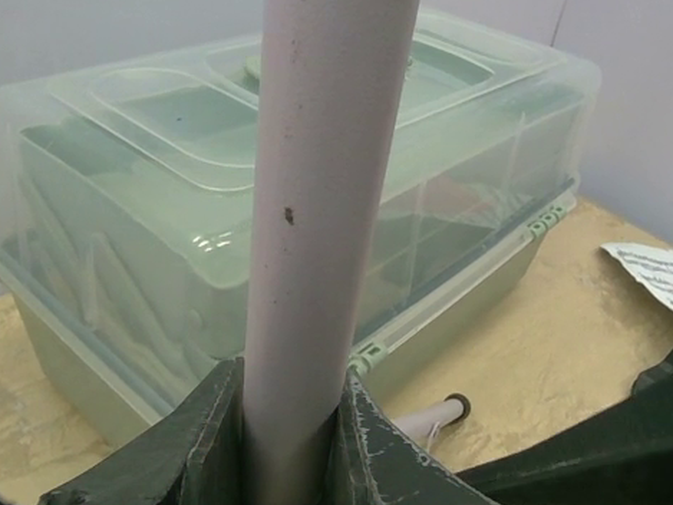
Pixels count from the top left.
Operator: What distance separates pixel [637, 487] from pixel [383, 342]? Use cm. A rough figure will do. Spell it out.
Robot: Twenty-two centimetres.
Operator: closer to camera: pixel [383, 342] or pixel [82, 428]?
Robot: Pixel [383, 342].
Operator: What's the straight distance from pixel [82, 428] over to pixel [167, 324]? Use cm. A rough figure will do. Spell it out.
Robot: Eighteen centimetres.
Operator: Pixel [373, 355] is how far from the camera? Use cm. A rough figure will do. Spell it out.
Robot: Thirty-four centimetres.
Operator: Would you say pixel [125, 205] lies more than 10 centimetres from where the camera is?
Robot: Yes.
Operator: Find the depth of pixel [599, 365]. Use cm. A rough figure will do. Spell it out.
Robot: Fifty-two centimetres.
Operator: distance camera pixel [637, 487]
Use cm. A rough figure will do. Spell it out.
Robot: Thirteen centimetres.
